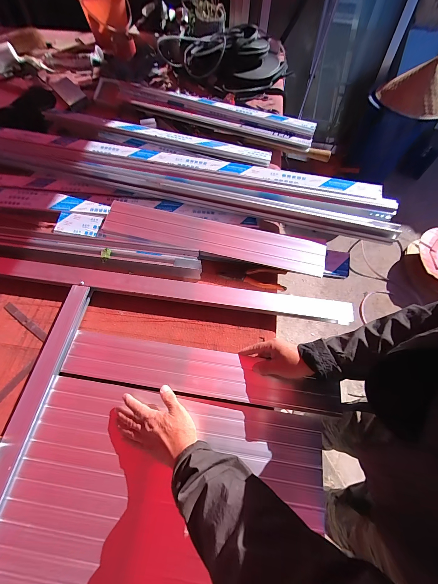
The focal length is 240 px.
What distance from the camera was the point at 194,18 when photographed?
1.145 metres

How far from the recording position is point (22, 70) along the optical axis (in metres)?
1.037

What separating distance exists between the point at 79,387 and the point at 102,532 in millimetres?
240

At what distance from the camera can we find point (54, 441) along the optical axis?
0.450m

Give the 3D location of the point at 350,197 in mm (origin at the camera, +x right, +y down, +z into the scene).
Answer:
(325, -234, 601)

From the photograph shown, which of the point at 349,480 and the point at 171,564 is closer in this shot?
the point at 171,564

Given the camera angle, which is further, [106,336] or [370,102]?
[370,102]

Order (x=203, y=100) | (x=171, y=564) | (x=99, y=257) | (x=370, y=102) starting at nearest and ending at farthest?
(x=171, y=564) < (x=99, y=257) < (x=203, y=100) < (x=370, y=102)

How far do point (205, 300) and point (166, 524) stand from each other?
0.401m

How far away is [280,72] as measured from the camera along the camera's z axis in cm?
95.9

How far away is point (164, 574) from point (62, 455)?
25.3cm

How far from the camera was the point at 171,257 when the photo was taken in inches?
23.65

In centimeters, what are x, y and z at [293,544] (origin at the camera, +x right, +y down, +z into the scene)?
(7.0, 23.5, 22.7)

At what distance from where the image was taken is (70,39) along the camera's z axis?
1202 millimetres

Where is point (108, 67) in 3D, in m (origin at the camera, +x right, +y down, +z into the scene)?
(-0.465, -0.941, 1.024)

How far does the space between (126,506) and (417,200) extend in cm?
223.5

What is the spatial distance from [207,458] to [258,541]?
0.385 ft

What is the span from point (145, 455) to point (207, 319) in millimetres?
286

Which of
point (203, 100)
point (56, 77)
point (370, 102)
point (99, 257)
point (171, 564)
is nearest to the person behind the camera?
point (171, 564)

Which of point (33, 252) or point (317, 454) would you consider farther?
point (33, 252)

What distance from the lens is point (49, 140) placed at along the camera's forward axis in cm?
76.0

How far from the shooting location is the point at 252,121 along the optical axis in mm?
834

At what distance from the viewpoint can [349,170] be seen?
1732 millimetres
